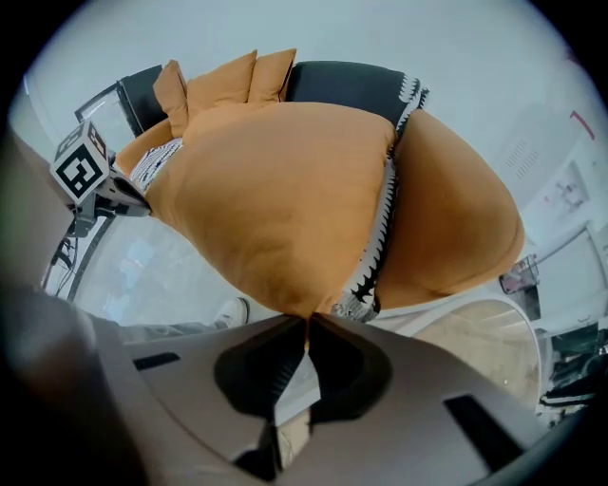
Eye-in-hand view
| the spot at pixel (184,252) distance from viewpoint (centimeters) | 65.1 |
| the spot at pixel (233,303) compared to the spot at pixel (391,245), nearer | spot at pixel (391,245) |
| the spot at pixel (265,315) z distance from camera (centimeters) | 47.3 |
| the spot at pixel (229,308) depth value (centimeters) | 45.9 |
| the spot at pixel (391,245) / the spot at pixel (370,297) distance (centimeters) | 9.3 |
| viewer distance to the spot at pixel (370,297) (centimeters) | 21.9 |
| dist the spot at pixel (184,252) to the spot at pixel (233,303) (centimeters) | 47.1 |
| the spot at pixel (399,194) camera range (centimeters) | 24.4 |
